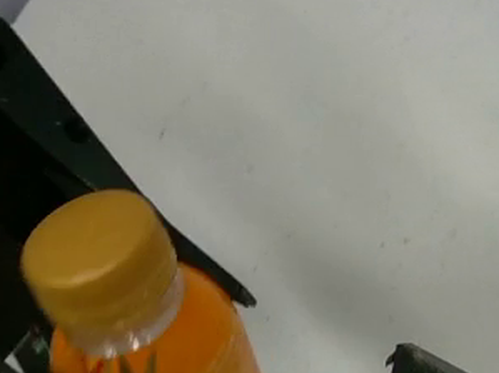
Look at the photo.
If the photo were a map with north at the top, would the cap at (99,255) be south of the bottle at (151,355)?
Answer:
no
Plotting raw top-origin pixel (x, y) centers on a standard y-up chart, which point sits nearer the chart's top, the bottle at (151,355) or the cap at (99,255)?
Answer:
the bottle
